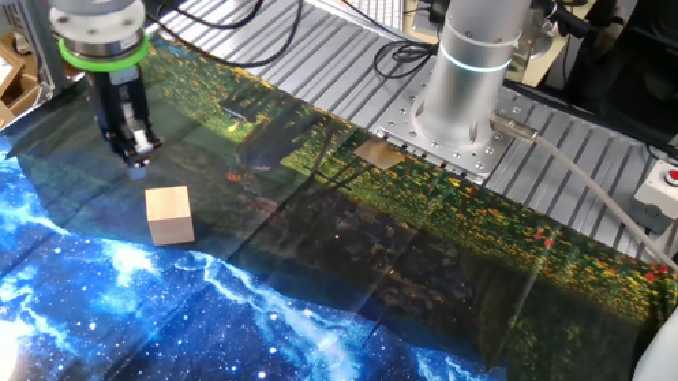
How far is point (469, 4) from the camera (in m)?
0.944
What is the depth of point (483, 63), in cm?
100.6
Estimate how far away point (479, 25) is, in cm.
95.5
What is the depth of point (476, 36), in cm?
97.0
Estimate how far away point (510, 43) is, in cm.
99.0
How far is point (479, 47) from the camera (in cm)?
98.3
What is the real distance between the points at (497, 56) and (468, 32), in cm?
6.5
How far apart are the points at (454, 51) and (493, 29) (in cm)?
7.7
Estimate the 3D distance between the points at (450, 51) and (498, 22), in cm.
9.8
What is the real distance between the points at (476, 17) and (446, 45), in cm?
8.7
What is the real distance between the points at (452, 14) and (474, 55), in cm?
7.3
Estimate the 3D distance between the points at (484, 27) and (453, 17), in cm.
5.9
